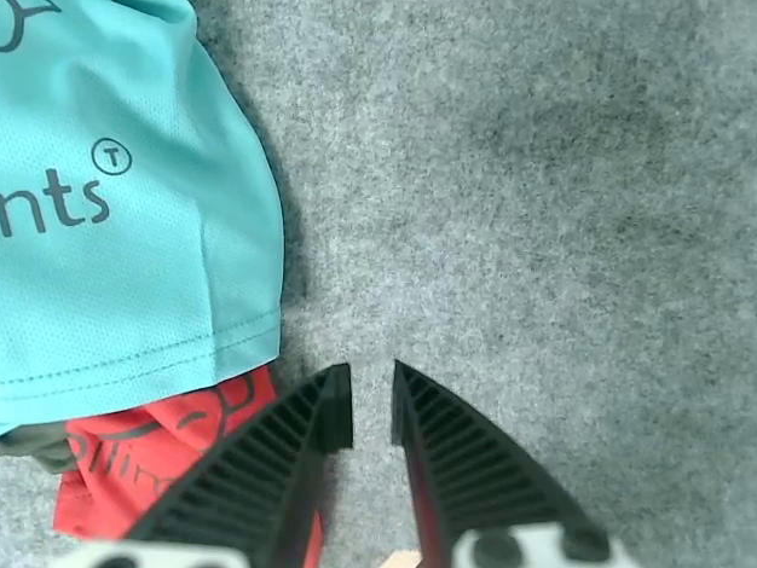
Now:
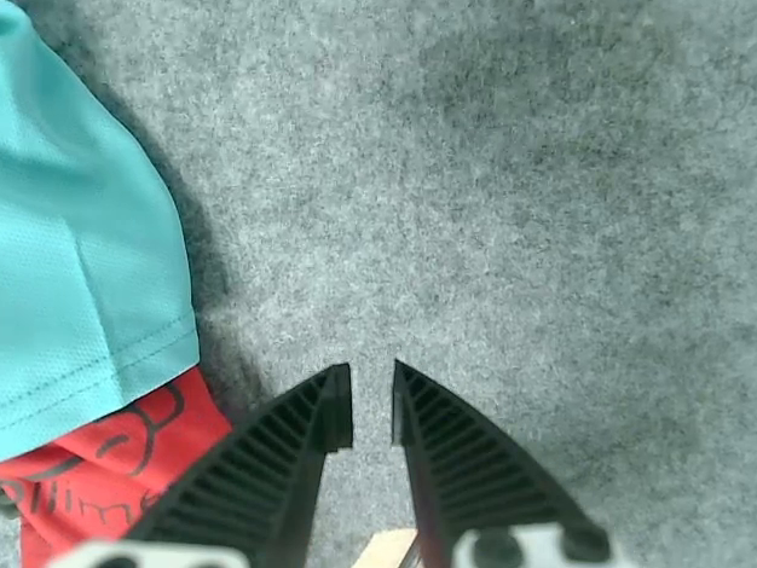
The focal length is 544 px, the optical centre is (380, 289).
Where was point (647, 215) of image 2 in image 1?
[709, 298]
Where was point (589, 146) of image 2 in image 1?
[670, 226]
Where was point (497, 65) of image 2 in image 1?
[602, 137]
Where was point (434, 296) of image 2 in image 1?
[499, 335]
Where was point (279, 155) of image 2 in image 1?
[385, 178]
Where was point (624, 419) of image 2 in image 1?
[653, 485]
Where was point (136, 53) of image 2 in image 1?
[276, 62]
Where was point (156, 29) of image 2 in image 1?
[300, 44]
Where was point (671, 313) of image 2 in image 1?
[714, 392]
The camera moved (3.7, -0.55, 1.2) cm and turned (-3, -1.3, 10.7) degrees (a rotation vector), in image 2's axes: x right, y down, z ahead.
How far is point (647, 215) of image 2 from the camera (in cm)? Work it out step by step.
Match in image 1: (709, 298)
Lens distortion: small
Corrected for the turn = (709, 298) rotated by (3, 1.3, -10.7) degrees = (720, 206)
Parallax in x = 720 - 647 = 73 px
Pixels from centre = 720 - 380 = 340 px
Depth = (focal length * move right - pixels from centre * move ahead) / parallax = (544 * 3.7 - 340 * 1.2) / 73 = (2012.8 - 408) / 73 = 1604.8 / 73 = 22.0 cm
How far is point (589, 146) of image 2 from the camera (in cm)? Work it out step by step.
Match in image 1: (670, 226)
Lens distortion: small
Corrected for the turn = (670, 226) rotated by (3, 1.3, -10.7) degrees = (669, 141)
Parallax in x = 669 - 589 = 80 px
Pixels from centre = 669 - 380 = 289 px
Depth = (focal length * move right - pixels from centre * move ahead) / parallax = (544 * 3.7 - 289 * 1.2) / 80 = (2012.8 - 346.8) / 80 = 1666 / 80 = 20.8 cm
